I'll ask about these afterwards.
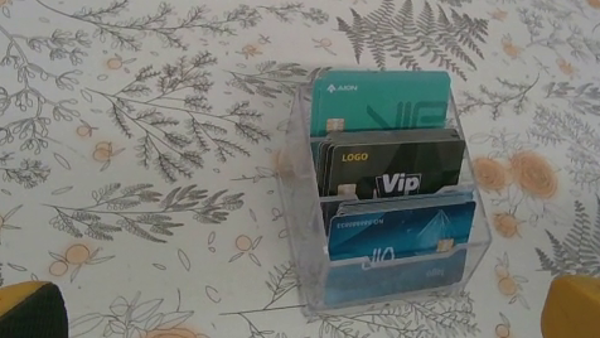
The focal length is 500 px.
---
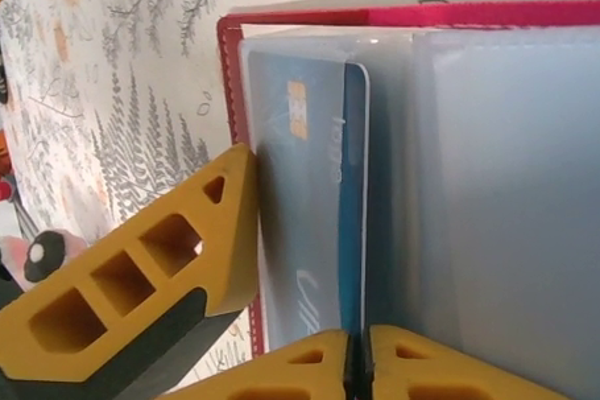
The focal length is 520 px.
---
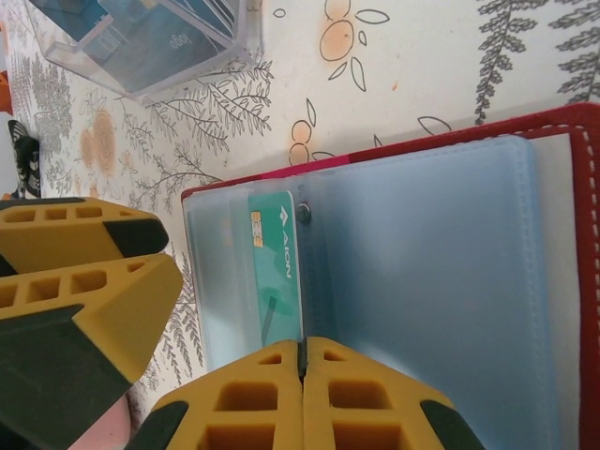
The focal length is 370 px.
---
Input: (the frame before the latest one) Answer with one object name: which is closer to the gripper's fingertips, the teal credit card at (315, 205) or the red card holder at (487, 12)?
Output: the teal credit card
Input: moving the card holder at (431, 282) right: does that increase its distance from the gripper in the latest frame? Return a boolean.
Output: true
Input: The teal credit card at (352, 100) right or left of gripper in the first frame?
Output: right
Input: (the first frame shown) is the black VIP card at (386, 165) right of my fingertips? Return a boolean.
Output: true
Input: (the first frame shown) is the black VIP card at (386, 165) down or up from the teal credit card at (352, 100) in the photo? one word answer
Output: down
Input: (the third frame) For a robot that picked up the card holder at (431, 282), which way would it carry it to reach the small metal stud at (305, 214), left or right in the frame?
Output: left
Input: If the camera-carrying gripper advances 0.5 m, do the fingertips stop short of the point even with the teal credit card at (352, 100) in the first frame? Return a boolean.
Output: false
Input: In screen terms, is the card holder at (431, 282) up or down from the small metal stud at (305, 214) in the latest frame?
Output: down
